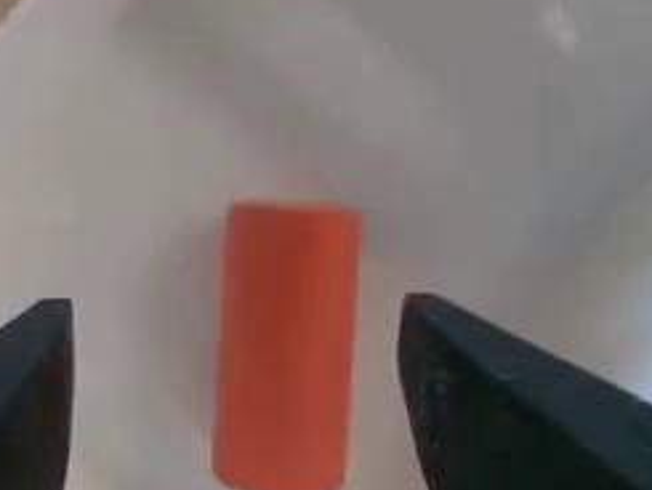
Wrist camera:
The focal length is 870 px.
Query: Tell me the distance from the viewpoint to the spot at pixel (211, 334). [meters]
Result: The camera is 0.209m from the spot at pixel (211, 334).
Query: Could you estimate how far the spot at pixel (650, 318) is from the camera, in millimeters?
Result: I'd say 191mm.
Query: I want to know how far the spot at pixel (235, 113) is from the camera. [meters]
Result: Somewhere near 0.205m.
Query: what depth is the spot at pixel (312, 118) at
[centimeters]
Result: 20.9cm or so.
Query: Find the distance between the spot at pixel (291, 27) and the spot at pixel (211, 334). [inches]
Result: Approximately 3.0in.
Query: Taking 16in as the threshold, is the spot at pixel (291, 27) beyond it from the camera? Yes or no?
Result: no
